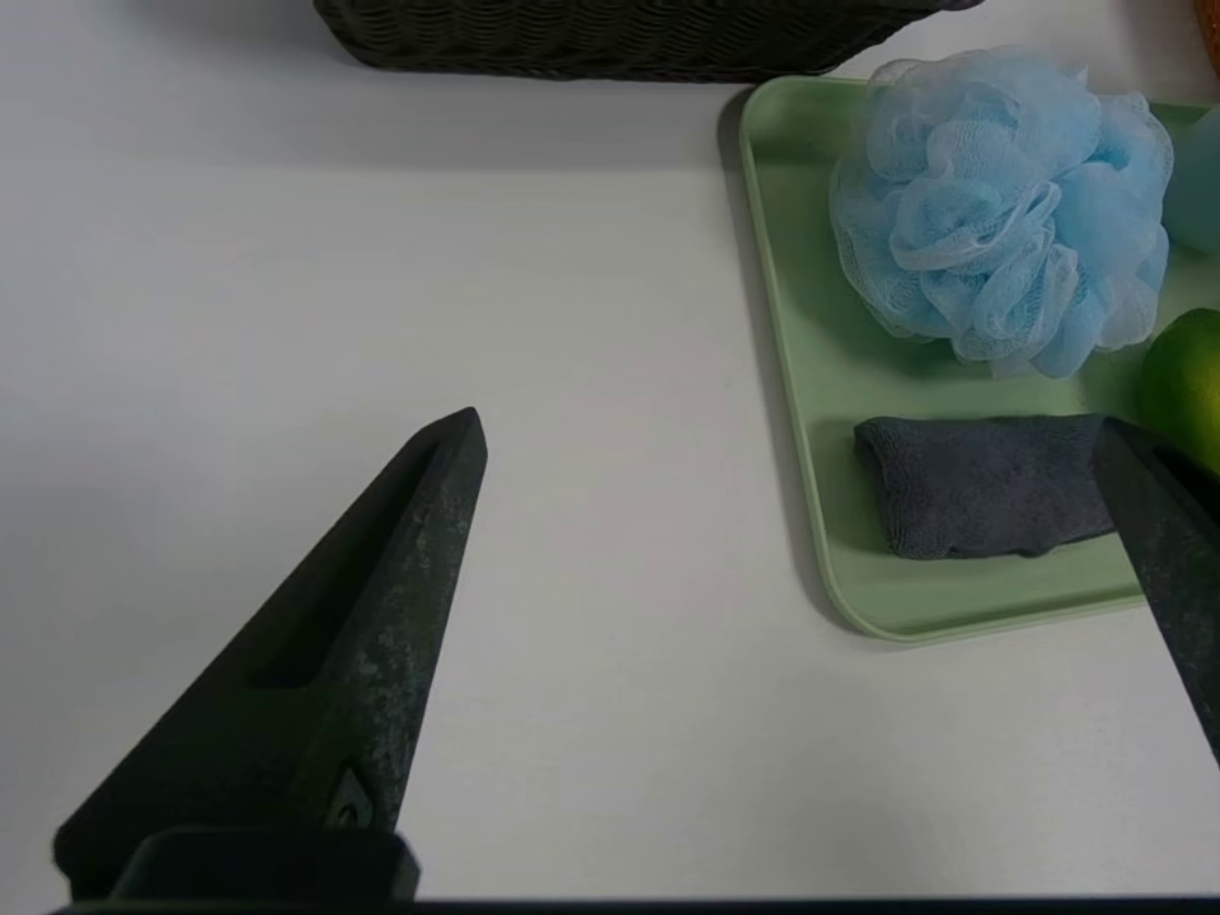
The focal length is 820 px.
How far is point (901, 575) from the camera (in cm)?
34.3
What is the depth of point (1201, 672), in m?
0.098
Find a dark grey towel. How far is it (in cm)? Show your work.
Position in the image: (986, 484)
Opposite edges: (983, 420), (985, 556)
Size in the image = sqrt((985 - 983)^2 + (556 - 420)^2) = 136 px
True size: about 5.4 cm
Depth = focal length * true size / size in the image = 820 * 5.4 / 136 = 32.6 cm
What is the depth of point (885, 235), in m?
0.325
